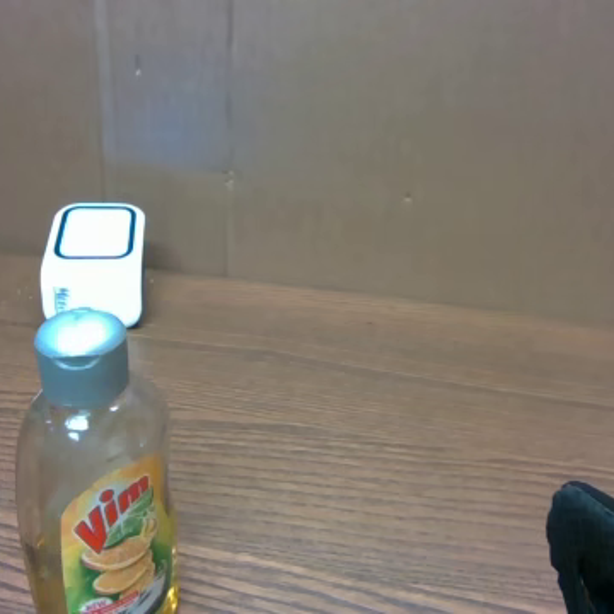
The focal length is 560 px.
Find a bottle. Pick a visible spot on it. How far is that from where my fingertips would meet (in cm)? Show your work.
Where the fingertips would meet: pixel (284, 508), depth: about 9.5 cm
Bottle: pixel (94, 503), depth: about 20.5 cm
Ahead = object depth - fingertip depth = 20.5 - 9.5 = 11.0 cm
Right of the fingertips: about -7.1 cm
Down from the fingertips: about 3.9 cm
Straight-line distance = sqrt(ahead^2 + right^2 + down^2) = sqrt(11.0^2 + (-7.1)^2 + 3.9^2) = 13.7 cm
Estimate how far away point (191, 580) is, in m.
0.288
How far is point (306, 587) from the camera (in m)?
0.289
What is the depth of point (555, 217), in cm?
56.0
